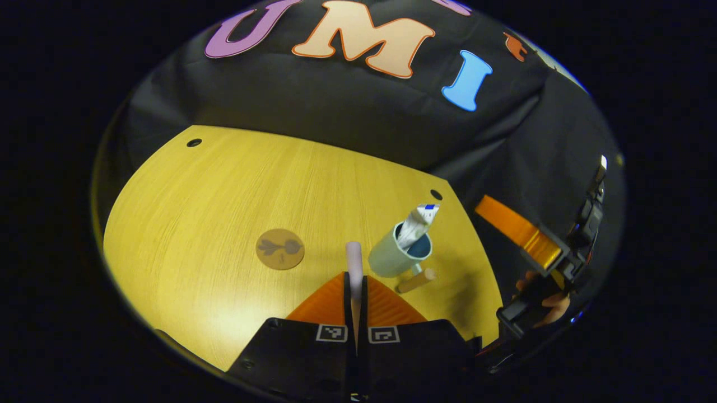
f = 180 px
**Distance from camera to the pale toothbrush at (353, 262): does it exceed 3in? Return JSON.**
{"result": true}

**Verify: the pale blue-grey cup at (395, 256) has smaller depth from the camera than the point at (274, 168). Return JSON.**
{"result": true}

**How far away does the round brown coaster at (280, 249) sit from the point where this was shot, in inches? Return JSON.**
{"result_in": 10.4}

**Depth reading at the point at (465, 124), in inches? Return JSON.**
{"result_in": 19.8}

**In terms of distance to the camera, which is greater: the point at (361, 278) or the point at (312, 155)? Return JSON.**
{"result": "point at (312, 155)"}

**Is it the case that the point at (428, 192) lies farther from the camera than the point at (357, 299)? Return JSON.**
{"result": true}

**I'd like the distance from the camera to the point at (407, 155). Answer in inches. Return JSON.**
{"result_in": 24.8}

